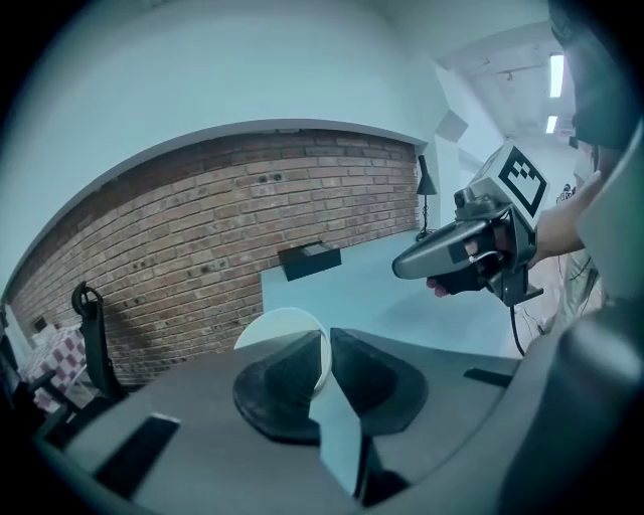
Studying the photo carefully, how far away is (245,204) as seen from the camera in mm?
656

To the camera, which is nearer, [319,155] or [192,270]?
[192,270]

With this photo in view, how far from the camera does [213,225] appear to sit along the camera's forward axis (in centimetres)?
62.0

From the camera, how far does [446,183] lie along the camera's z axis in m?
0.932

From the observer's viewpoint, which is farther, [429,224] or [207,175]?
[429,224]

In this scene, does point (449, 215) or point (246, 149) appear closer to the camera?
point (246, 149)

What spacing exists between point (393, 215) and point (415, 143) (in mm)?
589

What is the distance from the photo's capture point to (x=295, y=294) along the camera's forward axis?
0.513 meters

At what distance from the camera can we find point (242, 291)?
0.742 metres

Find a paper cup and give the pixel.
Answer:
[278,327]

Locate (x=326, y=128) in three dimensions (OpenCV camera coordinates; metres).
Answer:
(0.012, -0.648, 0.644)

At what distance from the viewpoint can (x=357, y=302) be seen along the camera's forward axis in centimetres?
42.8

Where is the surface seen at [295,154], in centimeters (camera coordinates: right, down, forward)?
(-14.6, -51.2, 68.4)

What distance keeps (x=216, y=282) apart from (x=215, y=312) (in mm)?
184

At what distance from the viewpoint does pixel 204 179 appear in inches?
21.69

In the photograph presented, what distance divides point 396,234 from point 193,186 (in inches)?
49.19

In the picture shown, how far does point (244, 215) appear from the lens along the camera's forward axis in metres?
0.666

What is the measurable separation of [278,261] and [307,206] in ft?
1.069
